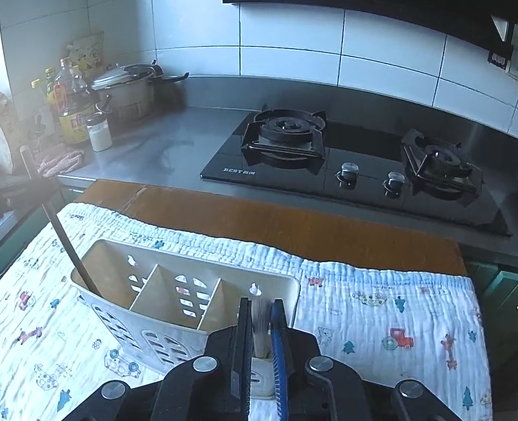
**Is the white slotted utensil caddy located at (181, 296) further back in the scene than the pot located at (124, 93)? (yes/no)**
no

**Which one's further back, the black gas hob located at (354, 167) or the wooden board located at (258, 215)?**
the black gas hob

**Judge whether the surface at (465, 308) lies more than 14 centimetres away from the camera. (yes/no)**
yes

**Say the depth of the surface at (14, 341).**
28.3 centimetres

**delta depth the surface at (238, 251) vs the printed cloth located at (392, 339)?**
11.9 centimetres

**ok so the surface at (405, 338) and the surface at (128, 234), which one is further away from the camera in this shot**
the surface at (128, 234)

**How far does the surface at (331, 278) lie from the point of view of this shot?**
40.0 centimetres

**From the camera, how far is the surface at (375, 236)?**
48.4 centimetres

